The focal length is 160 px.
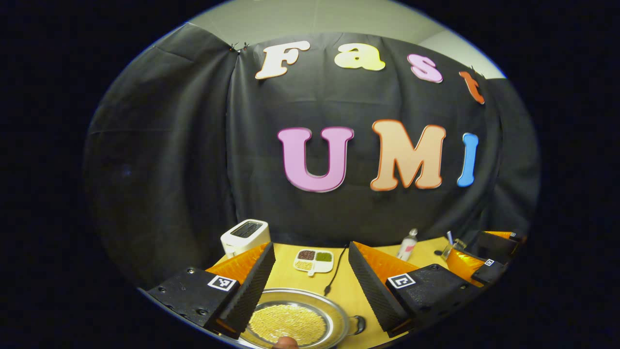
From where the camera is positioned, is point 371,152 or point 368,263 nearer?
point 368,263

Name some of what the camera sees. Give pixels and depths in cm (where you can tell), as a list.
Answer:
- cable (334,276)
- pot (295,320)
- small divided dish (313,259): 55.6 cm

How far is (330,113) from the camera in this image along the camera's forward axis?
1.900 ft

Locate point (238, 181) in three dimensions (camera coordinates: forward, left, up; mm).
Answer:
(702, 351, -23)

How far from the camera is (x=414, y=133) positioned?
50.5 cm

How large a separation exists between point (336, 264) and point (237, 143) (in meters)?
0.763

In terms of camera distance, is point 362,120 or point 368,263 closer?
point 368,263

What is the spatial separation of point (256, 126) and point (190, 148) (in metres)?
0.323

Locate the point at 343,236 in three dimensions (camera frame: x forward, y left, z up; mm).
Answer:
(649, -150, -307)

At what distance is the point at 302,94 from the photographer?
59.3cm

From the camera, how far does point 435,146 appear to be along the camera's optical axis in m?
0.478

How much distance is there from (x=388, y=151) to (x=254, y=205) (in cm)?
66.2

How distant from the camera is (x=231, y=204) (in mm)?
724

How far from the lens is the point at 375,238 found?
61.7cm

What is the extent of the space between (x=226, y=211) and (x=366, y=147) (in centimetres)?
73.1

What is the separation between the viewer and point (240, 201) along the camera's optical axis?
718 millimetres

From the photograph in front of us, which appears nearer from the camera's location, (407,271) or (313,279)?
(407,271)

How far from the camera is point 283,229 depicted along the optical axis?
2.306ft
